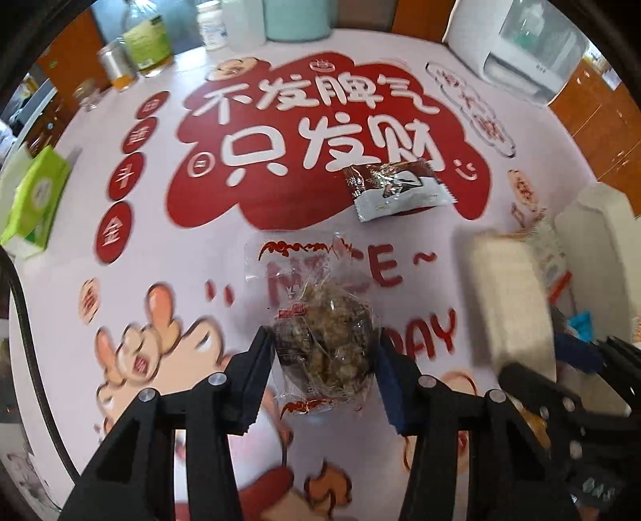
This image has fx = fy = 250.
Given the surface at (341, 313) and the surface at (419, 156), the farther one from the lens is the surface at (419, 156).
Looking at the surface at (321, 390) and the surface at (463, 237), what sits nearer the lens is the surface at (321, 390).
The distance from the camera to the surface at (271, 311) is 155 mm.
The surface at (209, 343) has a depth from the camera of 147 mm.
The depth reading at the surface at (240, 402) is 70 mm.
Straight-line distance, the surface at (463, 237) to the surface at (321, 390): 159 mm.
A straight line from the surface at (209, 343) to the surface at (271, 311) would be 48 mm long.
